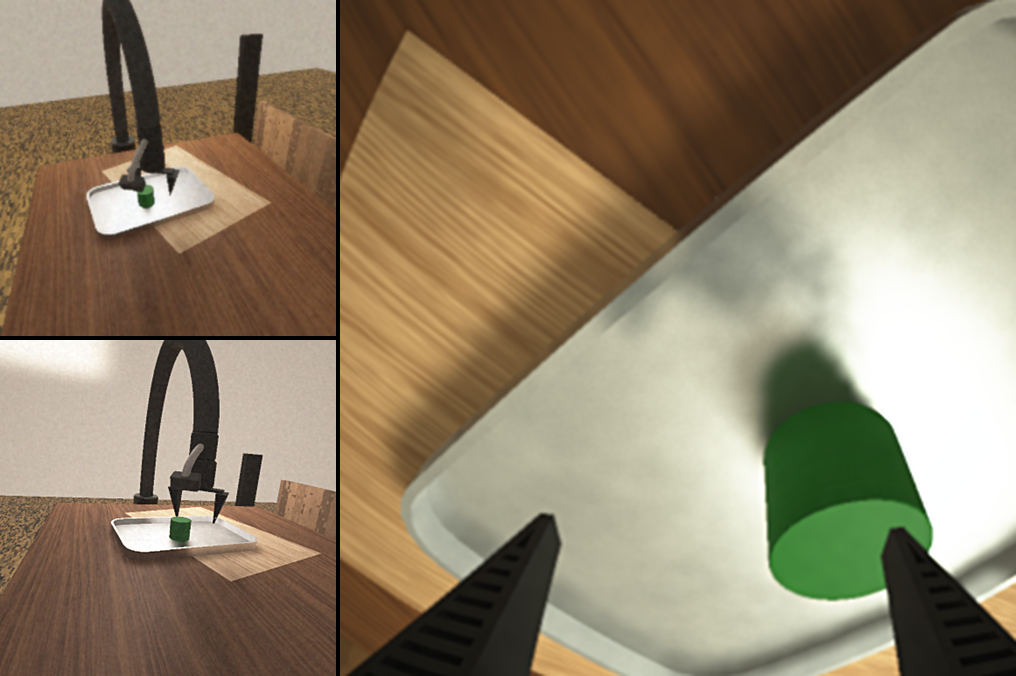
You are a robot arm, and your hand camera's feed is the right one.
What vertical correction in the tool frame aligns the tool tip with the cylinder seen at <837, 499> in centimetres? Up: 0.1 cm.
For the next grasp on the cylinder seen at <837, 499>, shift left or shift right? Right.
